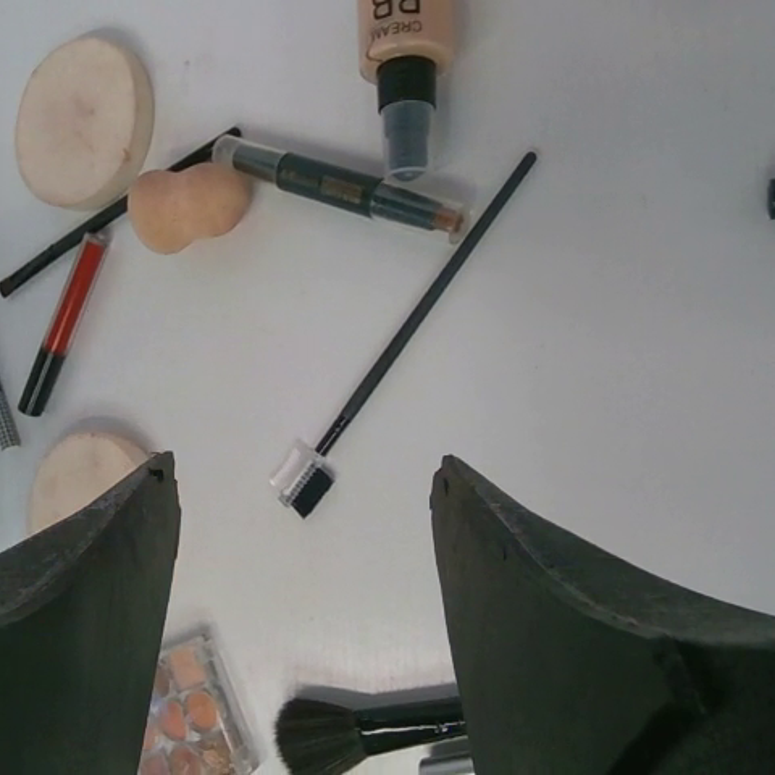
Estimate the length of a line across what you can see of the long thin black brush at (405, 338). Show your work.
Real size: about 17.5 cm
Opposite edges: (287, 504), (537, 157)
Size in the image = sqrt((537 - 287)^2 + (504 - 157)^2) = 428 px
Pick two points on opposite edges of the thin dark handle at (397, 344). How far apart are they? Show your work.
Real size: about 14.8 cm
Opposite edges: (320, 454), (535, 153)
Size in the image = sqrt((535 - 320)^2 + (454 - 153)^2) = 370 px
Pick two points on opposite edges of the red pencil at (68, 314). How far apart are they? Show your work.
Real size: about 10.4 cm
Opposite edges: (29, 414), (99, 235)
Size in the image = sqrt((99 - 29)^2 + (414 - 235)^2) = 192 px
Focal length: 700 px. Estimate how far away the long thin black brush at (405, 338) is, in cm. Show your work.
Distance from the camera = focal length * real size / size in the image = 700 * 17.5 / 428 = 28.6 cm
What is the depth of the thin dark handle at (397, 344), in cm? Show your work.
Distance from the camera = focal length * real size / size in the image = 700 * 14.8 / 370 = 28.0 cm
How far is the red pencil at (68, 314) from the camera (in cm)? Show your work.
Distance from the camera = focal length * real size / size in the image = 700 * 10.4 / 192 = 37.9 cm
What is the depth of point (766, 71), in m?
0.230
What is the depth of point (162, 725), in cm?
33.6
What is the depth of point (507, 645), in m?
0.094
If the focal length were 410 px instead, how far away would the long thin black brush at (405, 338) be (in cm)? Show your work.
Distance from the camera = focal length * real size / size in the image = 410 * 17.5 / 428 = 16.8 cm
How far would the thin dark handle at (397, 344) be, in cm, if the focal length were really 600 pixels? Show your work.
Distance from the camera = focal length * real size / size in the image = 600 * 14.8 / 370 = 24.0 cm
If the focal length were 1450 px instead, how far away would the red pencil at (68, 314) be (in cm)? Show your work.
Distance from the camera = focal length * real size / size in the image = 1450 * 10.4 / 192 = 78.5 cm
